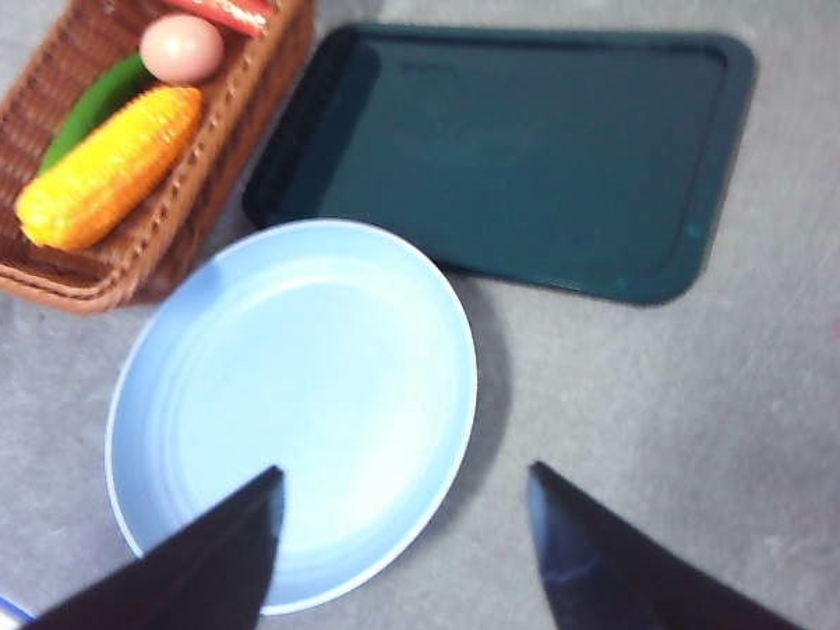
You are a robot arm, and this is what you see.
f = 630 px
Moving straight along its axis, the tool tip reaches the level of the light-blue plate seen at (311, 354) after 213 mm.
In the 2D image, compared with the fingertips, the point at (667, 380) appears higher.
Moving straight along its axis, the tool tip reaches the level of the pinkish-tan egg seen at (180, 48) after 359 mm.
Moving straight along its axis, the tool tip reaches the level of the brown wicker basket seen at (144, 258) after 220 mm.
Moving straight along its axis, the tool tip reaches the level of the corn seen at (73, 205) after 270 mm.
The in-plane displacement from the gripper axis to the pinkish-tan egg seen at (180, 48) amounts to 150 mm left and 97 mm up.
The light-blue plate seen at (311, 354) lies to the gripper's left.
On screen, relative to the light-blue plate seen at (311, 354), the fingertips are lower.
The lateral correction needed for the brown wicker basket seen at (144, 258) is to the left.
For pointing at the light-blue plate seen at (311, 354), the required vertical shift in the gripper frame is down.
